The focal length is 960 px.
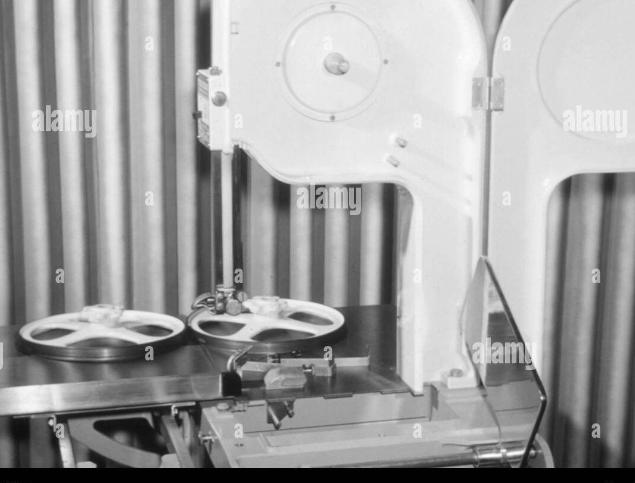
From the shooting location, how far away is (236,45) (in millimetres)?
1473

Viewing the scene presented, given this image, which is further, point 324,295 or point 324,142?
point 324,295

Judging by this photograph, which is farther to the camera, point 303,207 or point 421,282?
point 303,207

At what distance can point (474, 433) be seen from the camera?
1538 mm

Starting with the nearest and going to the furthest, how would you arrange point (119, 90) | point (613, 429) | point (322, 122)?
1. point (322, 122)
2. point (119, 90)
3. point (613, 429)

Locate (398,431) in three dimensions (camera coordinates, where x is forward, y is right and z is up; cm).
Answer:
(157, 13, -31)

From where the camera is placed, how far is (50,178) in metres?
2.23

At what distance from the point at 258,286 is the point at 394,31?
3.21 ft

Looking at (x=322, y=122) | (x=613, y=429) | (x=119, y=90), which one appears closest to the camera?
(x=322, y=122)

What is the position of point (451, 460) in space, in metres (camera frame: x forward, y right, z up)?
(1.42, 0.20, -0.33)

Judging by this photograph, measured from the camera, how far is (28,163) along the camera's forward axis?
2.19 meters

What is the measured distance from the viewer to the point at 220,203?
1.68 m

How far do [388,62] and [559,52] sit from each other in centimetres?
29

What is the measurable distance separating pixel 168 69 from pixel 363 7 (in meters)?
0.85

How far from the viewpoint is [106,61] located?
2175 mm

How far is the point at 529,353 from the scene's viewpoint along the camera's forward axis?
1571 millimetres

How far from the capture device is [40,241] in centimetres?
222

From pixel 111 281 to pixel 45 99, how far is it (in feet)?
1.47

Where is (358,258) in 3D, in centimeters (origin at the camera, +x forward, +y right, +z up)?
(244, 11, -4)

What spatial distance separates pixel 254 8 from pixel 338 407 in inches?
25.9

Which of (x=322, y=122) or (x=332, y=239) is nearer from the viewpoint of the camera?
(x=322, y=122)

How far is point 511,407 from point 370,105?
523 millimetres

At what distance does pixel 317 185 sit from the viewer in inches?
91.8
